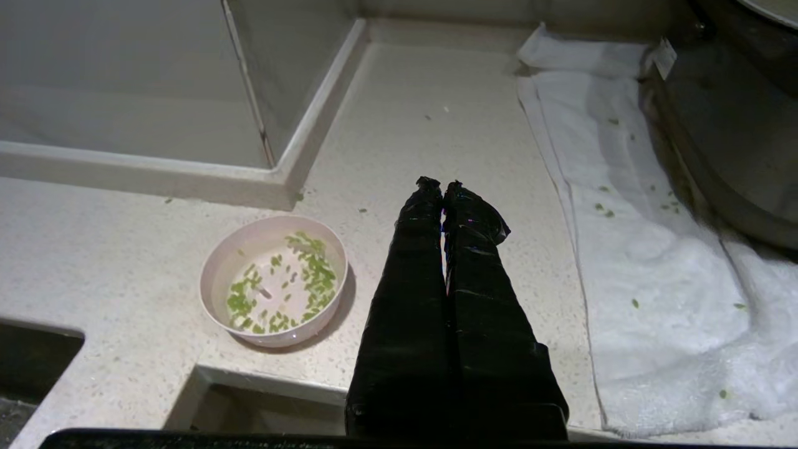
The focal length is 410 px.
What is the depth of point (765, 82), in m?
0.329
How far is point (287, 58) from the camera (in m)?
0.422
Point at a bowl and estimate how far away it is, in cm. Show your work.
Pixel: (275, 269)
Opposite edges: (253, 343), (291, 216)
Apparent size = √((291 − 253)² + (343 − 216)²) = 133 px
Actual size ≈ 11.8 cm
Depth = focal length × actual size / apparent size = 410 × 11.8 / 133 = 36.4 cm
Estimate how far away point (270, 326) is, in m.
0.335
